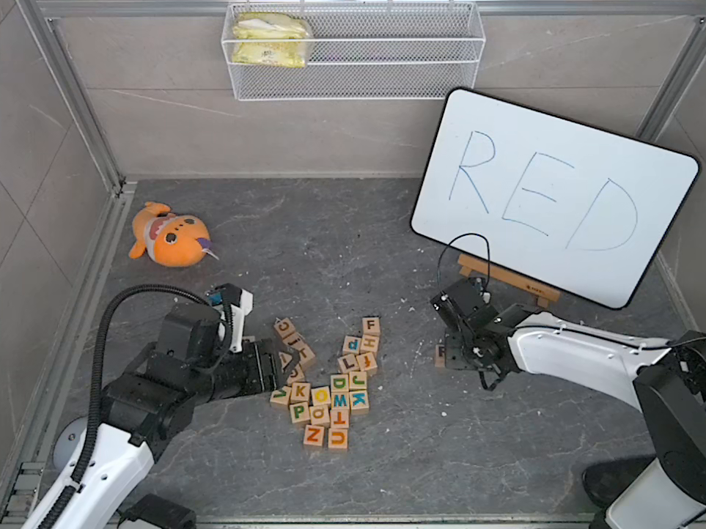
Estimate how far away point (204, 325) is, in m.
0.601
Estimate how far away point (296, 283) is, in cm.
105.0
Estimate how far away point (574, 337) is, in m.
0.586
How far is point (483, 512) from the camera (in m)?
0.796
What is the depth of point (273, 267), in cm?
108.1
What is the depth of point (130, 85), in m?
1.090
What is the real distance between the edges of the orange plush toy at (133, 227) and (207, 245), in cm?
15.9
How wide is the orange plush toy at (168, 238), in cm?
10.7
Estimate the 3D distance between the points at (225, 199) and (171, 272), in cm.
21.0
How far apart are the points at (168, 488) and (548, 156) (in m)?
0.818
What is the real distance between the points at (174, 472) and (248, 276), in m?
0.376
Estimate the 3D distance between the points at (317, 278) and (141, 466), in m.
0.583
